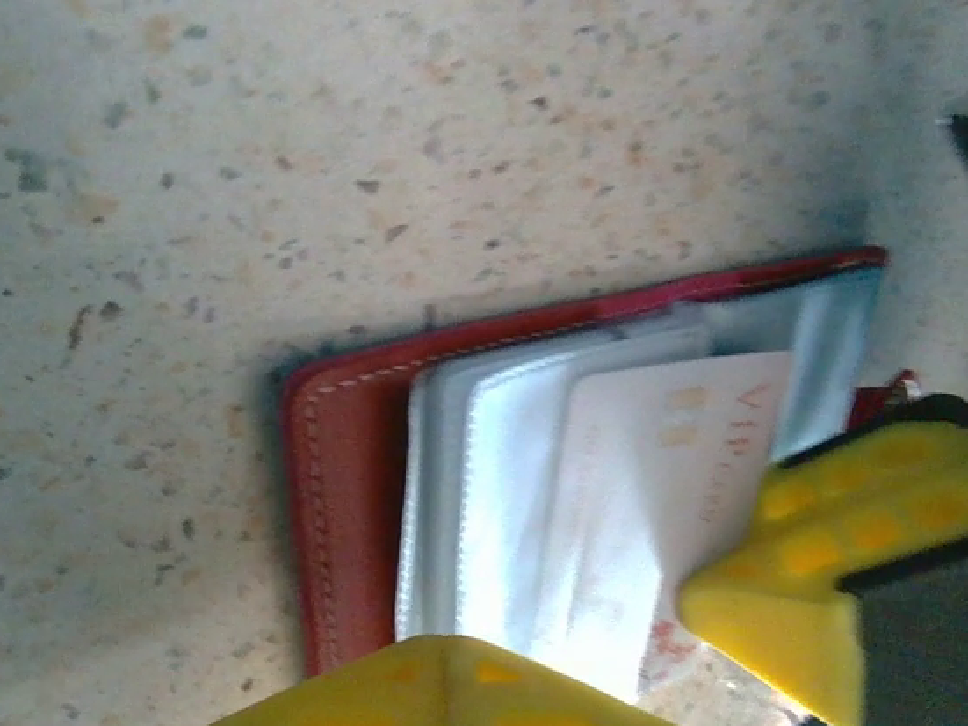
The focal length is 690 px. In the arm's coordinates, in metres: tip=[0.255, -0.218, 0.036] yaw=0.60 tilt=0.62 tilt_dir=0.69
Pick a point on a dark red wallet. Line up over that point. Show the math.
Dark red wallet: pixel (345, 501)
Where the gripper would land: (359, 584)
Offset right in the image ≈ -0.002 m
Offset up in the image ≈ 0.017 m
Image right, in the arm's axes = (cos(yaw), sin(yaw)) = (cos(0.60), sin(0.60)) = (0.825, 0.565)
Image up, in the arm's axes = (-sin(yaw), cos(yaw)) = (-0.565, 0.825)
Move = offset right * image right + offset up * image up = -0.002 * (0.825, 0.565) + 0.017 * (-0.565, 0.825) = (-0.011, 0.013) m
Goal = tip + move = (0.255, -0.218) + (-0.011, 0.013) = (0.244, -0.205) m
Length of the move = sqrt((-0.011)^2 + 0.013^2) = 0.017 m
Lined up before the move (within 0.02 m)? 0.017 < 0.02, so yes
